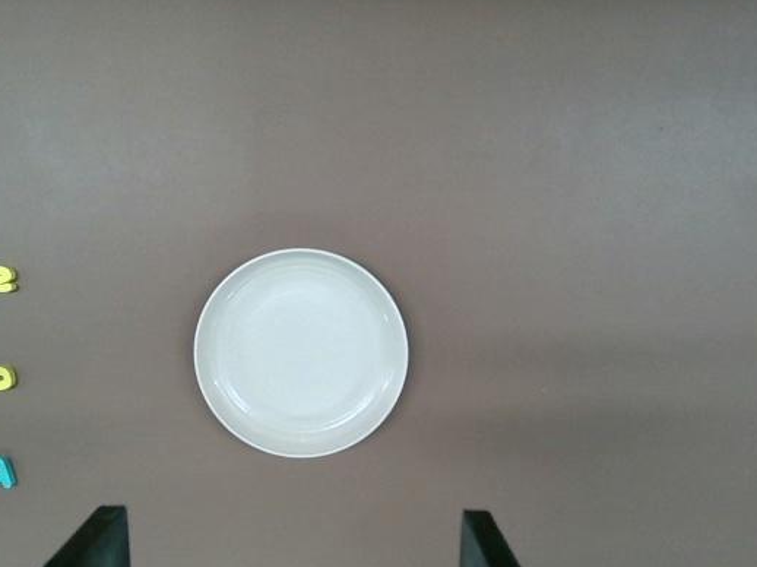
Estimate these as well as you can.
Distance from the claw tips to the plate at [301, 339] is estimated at 0.38 m.
